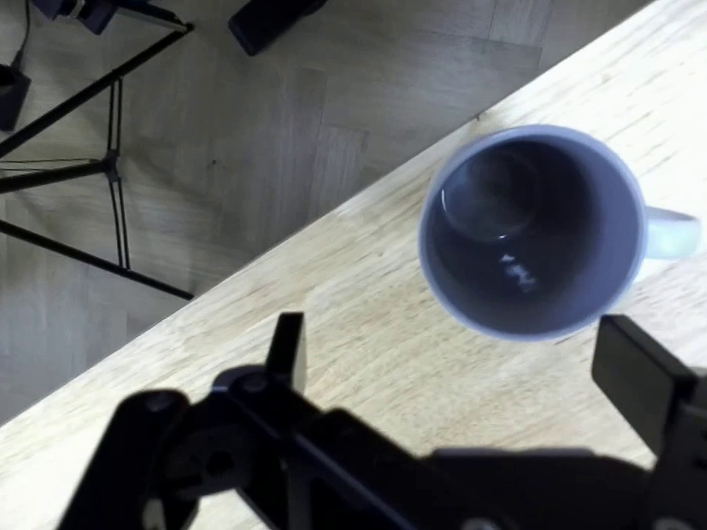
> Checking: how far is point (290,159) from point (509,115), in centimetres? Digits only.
75.8
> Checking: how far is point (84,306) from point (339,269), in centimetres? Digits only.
103.7
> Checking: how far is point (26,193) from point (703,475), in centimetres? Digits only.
130.4
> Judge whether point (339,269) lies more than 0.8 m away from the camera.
No
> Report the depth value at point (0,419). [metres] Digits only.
1.318
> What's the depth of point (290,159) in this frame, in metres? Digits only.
1.032
